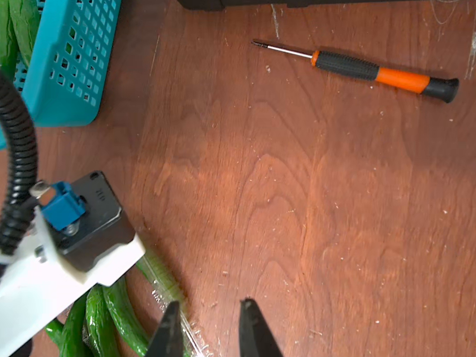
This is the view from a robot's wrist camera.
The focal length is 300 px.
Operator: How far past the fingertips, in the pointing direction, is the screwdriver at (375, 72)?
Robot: Something like 15 cm.
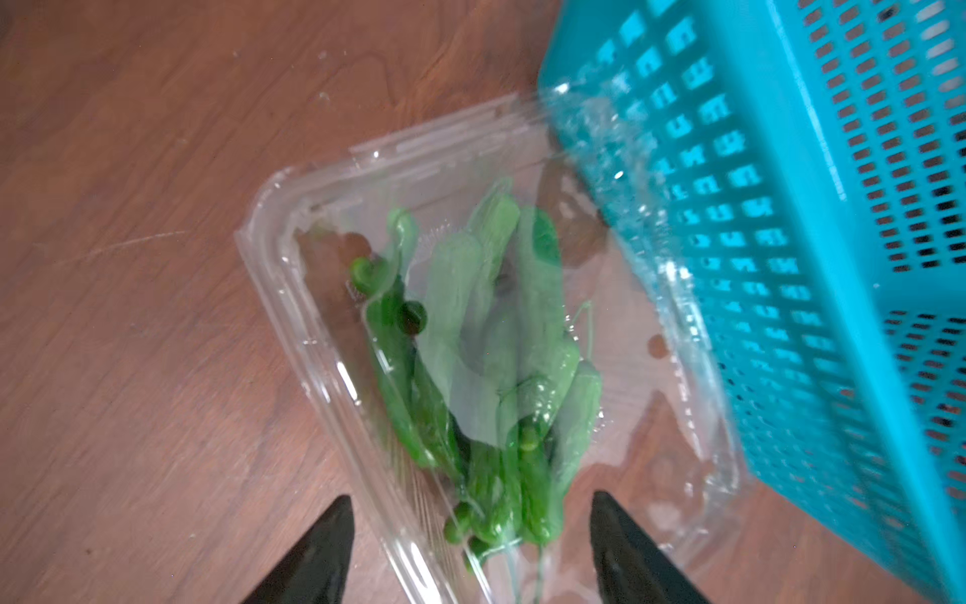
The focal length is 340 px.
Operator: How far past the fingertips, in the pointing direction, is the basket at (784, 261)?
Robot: Something like 4 cm.
